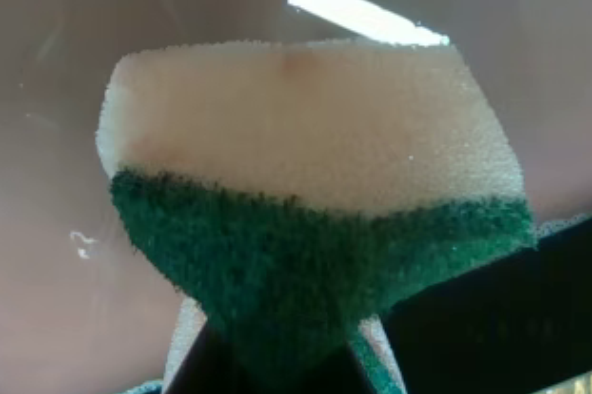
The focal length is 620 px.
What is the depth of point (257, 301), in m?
0.07
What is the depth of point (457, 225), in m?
0.07
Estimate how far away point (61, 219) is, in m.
0.15
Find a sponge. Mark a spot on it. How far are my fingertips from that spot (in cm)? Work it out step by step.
Where the fingertips would meet: at (263, 328), depth: about 9.5 cm
Sponge: at (311, 162), depth: about 7.5 cm
Ahead = object depth - fingertip depth = 7.5 - 9.5 = -2.0 cm
Right of the fingertips: about 0.6 cm
Down from the fingertips: about -2.7 cm
Distance = sqrt(ahead^2 + right^2 + down^2) = sqrt((-2.0)^2 + 0.6^2 + (-2.7)^2) = 3.4 cm
